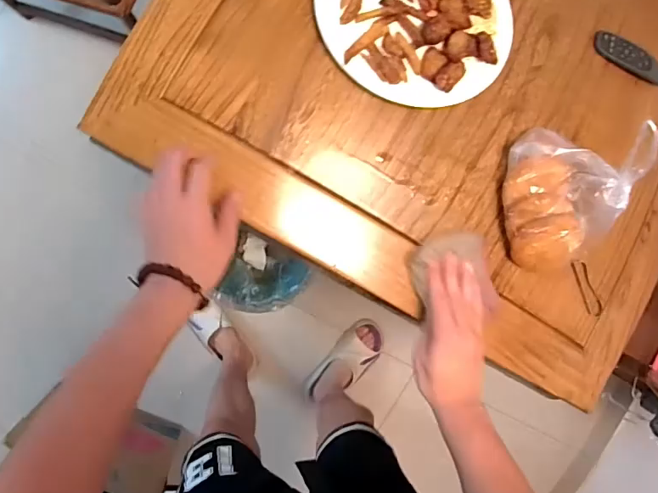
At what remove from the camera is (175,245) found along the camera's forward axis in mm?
480

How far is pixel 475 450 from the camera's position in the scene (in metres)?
0.487

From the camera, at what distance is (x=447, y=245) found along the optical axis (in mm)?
599

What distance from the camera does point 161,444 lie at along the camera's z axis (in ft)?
3.811

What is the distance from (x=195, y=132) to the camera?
557mm

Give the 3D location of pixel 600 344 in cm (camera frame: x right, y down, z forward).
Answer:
(38.9, 13.7, 66.5)

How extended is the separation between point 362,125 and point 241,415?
2.351 feet

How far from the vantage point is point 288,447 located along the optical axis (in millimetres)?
1529

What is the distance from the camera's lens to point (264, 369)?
143.0cm

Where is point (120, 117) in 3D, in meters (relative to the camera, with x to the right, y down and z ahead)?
(-0.234, -0.147, 0.545)

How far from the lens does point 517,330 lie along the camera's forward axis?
2.103ft

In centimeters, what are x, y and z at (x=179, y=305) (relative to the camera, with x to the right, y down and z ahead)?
(-13.1, 5.2, 44.4)

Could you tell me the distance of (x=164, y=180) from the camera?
514mm
